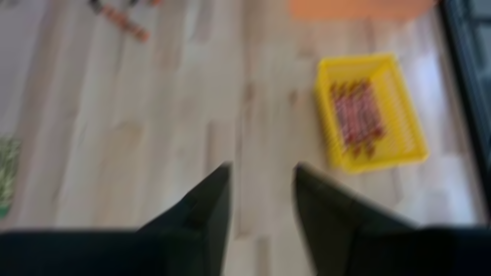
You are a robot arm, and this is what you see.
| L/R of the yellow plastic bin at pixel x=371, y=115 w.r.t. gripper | right |
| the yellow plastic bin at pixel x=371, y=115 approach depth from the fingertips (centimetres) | 26.0 |
